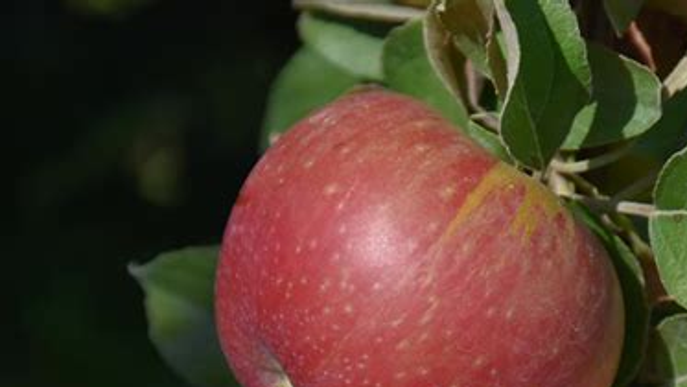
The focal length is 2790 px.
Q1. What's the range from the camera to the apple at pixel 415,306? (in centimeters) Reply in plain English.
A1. Its depth is about 49.6 cm.

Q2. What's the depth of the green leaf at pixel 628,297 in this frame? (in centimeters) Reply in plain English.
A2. Depth: 52.9 cm.

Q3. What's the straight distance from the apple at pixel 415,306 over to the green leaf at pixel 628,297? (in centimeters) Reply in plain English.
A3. I'd say 5.2 cm.

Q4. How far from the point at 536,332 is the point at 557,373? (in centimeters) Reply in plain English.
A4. It comes to 0.9 cm.

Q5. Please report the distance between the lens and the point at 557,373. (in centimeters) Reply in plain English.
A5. Roughly 50.2 cm from the viewpoint.

